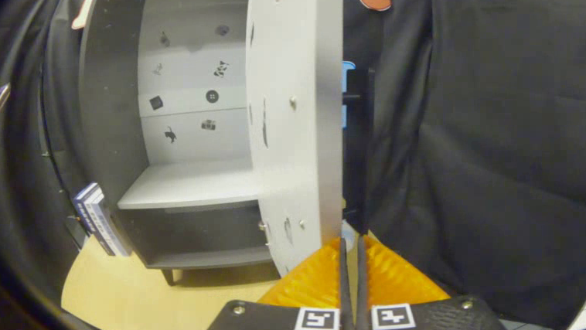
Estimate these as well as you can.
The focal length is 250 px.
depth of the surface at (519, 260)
55.1 cm

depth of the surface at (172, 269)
56.7 cm

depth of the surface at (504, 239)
62.3 cm

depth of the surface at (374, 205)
119.7 cm

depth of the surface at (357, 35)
87.1 cm

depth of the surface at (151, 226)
67.1 cm

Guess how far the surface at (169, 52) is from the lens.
62.6 cm

